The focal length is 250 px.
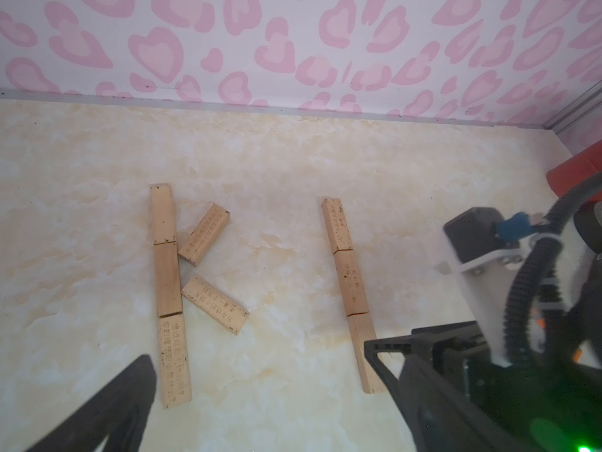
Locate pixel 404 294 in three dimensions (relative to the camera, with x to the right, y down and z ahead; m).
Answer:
(0.136, 0.086, 0.354)

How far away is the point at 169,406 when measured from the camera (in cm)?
22.1

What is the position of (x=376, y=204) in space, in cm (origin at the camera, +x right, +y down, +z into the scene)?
(11.6, -3.1, 41.1)

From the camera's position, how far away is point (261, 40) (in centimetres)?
37.4

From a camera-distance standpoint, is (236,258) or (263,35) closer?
(236,258)

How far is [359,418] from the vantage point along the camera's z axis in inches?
10.76

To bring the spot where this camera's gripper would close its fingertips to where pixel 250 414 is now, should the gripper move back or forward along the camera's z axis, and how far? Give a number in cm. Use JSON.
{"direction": "forward", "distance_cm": 15.1}

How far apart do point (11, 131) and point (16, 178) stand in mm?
76

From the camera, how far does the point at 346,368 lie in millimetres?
291

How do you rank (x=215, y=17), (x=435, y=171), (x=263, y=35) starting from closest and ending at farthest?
(x=215, y=17) → (x=263, y=35) → (x=435, y=171)

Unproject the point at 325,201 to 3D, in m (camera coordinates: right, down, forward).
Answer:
(0.033, -0.033, 0.371)

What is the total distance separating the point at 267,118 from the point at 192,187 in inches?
7.18

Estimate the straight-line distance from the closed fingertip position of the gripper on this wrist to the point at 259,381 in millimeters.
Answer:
197

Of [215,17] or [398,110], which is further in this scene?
[398,110]

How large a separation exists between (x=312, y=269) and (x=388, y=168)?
23.3 centimetres

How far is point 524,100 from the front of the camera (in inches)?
23.69

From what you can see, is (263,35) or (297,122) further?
(297,122)

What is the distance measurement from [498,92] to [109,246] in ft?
2.458

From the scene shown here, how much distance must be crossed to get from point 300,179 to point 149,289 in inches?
9.70

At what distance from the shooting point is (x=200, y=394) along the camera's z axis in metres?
0.240

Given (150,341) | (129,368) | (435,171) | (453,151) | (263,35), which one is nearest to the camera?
(129,368)

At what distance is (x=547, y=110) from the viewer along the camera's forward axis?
645 mm

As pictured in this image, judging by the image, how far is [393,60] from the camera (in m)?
0.452

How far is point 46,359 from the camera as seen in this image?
8.47 inches

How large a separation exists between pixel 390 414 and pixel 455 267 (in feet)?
0.675

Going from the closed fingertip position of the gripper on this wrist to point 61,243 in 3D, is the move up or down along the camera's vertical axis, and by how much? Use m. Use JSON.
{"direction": "up", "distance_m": 0.031}

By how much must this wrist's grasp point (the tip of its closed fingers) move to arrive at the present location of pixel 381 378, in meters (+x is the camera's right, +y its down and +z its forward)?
(0.063, 0.047, 0.083)
